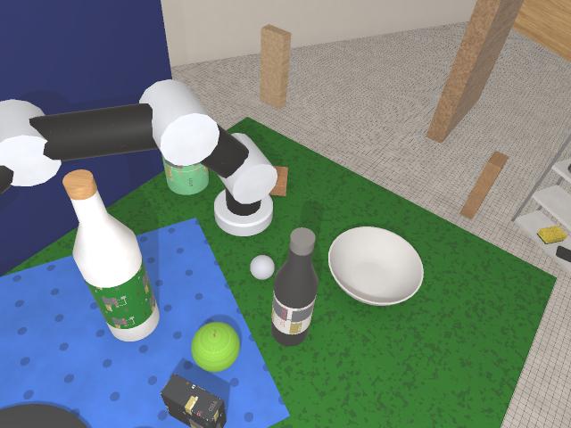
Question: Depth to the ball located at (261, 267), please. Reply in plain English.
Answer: The camera's distance to the ball located at (261, 267) comes out to 70.5 cm.

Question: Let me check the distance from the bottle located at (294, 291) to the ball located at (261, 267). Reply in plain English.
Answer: Measured point to point, the bottle located at (294, 291) and the ball located at (261, 267) are 16.7 cm apart.

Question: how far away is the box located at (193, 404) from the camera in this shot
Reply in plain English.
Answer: Along the camera's viewing axis, the box located at (193, 404) is 50.8 cm out.

